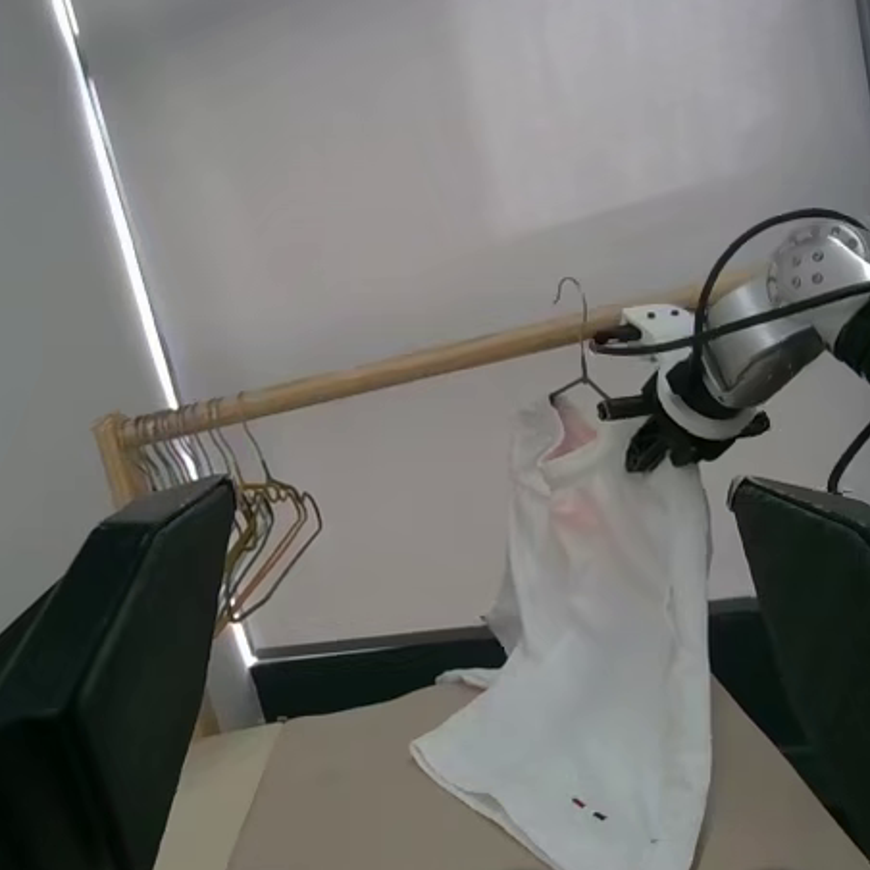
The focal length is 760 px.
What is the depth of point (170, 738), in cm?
7.9
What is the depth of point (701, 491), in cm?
57.2
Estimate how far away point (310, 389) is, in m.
0.78
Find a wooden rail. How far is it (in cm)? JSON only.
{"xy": [376, 378], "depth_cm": 77.6}
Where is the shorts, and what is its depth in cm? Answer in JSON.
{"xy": [595, 674], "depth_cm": 61.8}
